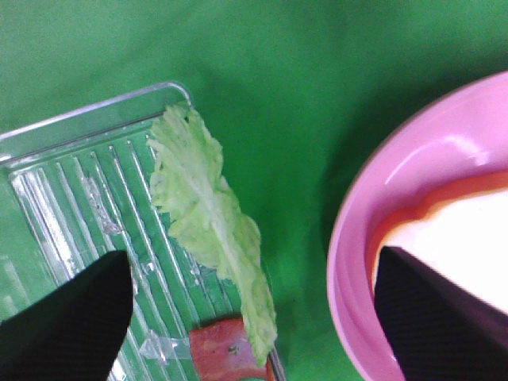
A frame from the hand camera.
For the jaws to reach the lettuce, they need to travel 3 cm left, 2 cm up and 6 cm forward.
